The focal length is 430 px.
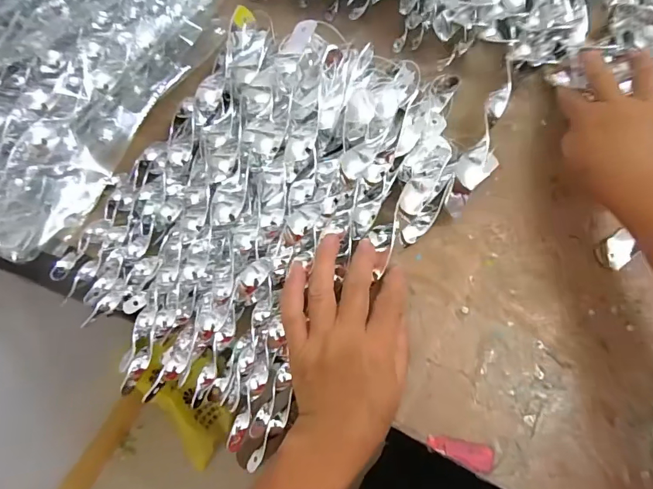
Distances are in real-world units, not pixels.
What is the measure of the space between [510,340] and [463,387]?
0.055 m

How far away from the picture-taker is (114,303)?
332 mm

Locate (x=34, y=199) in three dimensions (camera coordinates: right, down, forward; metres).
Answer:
(-0.237, -0.037, 0.363)

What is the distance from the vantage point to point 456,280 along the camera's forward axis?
0.362m

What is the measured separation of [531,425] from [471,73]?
0.334m

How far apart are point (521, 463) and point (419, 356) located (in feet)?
0.340

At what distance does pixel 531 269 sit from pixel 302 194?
207mm

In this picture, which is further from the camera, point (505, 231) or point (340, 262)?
point (505, 231)

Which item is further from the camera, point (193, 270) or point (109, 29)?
point (109, 29)

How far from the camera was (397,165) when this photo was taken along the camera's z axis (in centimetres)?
36.0

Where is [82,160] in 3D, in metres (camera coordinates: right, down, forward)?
(-0.205, -0.071, 0.375)

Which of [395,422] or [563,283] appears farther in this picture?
[563,283]

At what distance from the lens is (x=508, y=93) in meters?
0.386

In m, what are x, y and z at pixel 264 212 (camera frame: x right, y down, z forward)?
(-0.045, -0.024, 0.323)

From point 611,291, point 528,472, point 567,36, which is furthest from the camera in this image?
point 567,36

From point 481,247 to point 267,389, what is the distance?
215 millimetres

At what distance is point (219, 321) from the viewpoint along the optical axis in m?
0.285

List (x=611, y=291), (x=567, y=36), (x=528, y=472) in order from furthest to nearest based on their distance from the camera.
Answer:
(x=567, y=36) → (x=611, y=291) → (x=528, y=472)

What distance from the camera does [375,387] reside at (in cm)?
29.5

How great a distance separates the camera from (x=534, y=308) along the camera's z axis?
351mm

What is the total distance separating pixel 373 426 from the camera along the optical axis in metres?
0.294

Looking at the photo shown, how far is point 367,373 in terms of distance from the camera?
0.295 m
